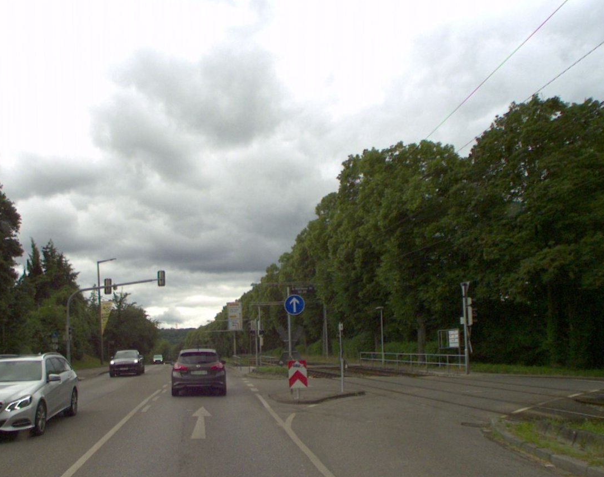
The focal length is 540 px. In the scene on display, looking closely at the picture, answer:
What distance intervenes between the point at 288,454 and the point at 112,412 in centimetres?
619

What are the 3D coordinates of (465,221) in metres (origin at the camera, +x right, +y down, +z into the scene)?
(8.11, -0.63, 31.30)

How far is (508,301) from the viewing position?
112ft

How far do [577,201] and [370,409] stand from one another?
21093mm

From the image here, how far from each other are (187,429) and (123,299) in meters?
63.5

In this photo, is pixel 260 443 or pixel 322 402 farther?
pixel 322 402

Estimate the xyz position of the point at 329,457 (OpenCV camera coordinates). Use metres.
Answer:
(0.37, 2.94, 7.25)

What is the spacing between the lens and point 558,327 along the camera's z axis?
31.2m

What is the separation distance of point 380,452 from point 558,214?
24.2 m

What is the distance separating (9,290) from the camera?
98.9 feet

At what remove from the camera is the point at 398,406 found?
13.9 m

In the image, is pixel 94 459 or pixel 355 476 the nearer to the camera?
pixel 355 476

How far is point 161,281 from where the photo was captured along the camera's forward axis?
32441 millimetres

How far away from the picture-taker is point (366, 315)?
142ft

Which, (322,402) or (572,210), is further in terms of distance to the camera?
(572,210)

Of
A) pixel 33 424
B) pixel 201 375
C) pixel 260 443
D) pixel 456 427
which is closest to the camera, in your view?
pixel 260 443

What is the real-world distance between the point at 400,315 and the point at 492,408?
2556cm

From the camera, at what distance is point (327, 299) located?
50.0 metres

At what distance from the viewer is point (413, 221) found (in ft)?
113

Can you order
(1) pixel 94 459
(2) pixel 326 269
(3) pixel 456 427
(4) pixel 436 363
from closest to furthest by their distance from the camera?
(1) pixel 94 459 < (3) pixel 456 427 < (4) pixel 436 363 < (2) pixel 326 269

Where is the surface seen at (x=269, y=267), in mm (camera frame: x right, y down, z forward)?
(-4919, 4079, 76485)

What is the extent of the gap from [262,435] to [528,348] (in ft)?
90.9

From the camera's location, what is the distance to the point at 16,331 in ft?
93.0
